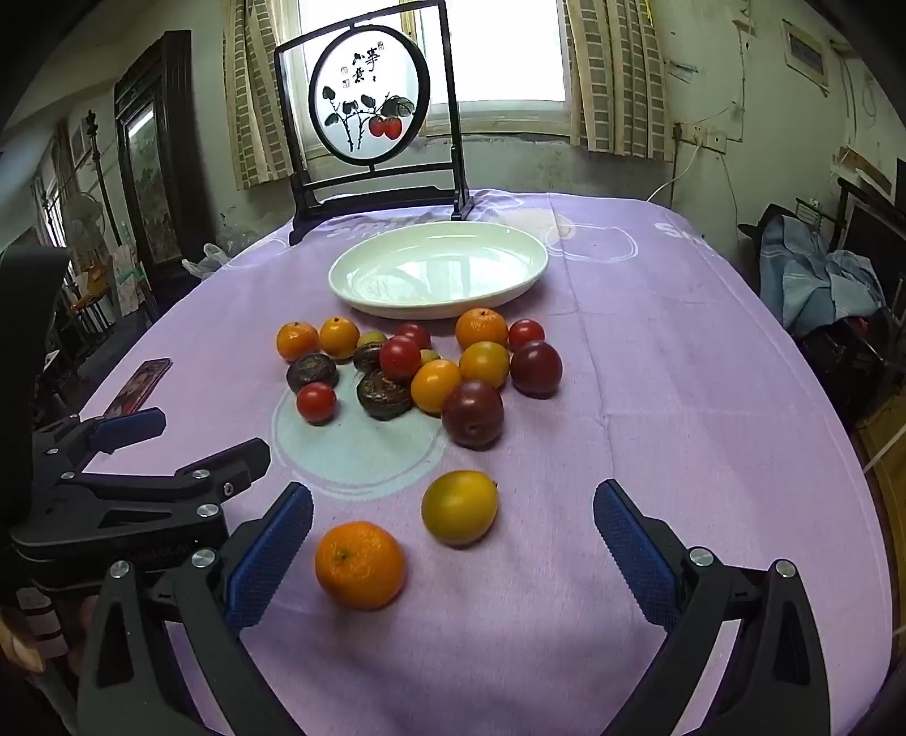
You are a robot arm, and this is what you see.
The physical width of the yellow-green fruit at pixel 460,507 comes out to 3.9cm.
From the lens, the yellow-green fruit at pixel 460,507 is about 16.3cm away.
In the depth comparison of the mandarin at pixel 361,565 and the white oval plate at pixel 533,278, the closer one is the mandarin.
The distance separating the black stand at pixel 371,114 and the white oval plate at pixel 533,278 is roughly 47.8cm.
